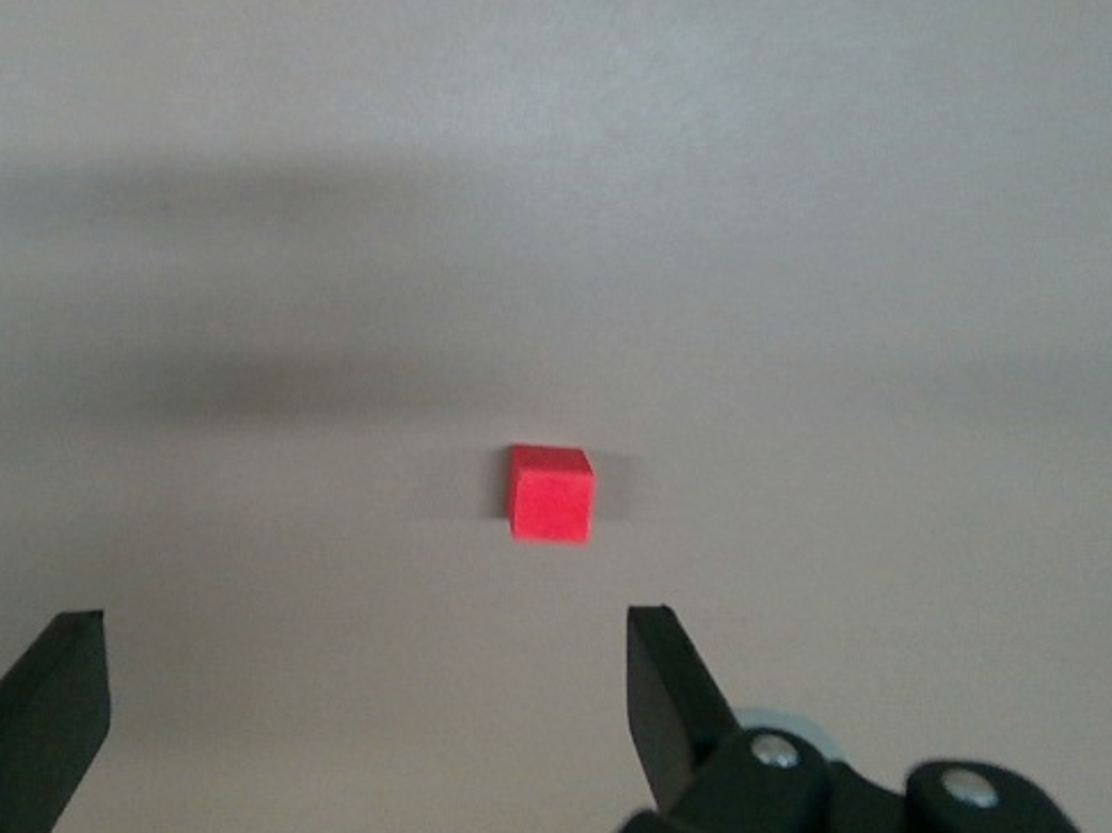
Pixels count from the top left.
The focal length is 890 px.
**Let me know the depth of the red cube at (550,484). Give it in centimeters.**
40.6cm

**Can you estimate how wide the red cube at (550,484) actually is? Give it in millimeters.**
38mm

